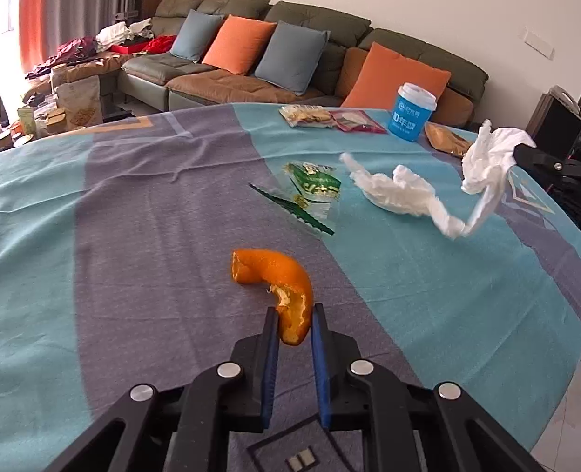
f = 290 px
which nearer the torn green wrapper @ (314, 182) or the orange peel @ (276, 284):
orange peel
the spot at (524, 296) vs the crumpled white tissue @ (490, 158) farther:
spot at (524, 296)
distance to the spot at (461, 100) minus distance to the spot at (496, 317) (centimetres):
88.4
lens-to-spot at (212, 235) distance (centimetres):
18.6
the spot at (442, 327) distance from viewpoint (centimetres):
16.8
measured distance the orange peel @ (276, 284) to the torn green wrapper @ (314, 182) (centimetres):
9.0
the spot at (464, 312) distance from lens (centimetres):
17.9
